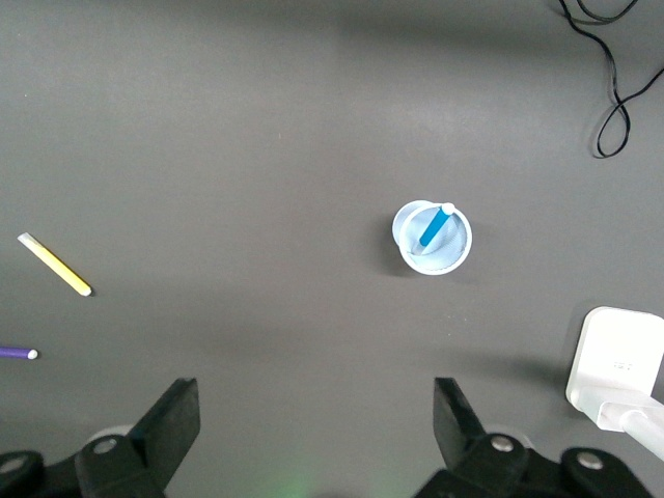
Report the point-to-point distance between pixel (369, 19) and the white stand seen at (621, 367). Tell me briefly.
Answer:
Straight line: 62.7 centimeters.
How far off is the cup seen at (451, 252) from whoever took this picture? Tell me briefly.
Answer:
Roughly 52.4 centimeters from the viewpoint.
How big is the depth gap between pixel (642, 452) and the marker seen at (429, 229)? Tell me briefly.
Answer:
Around 11.8 centimeters deeper.
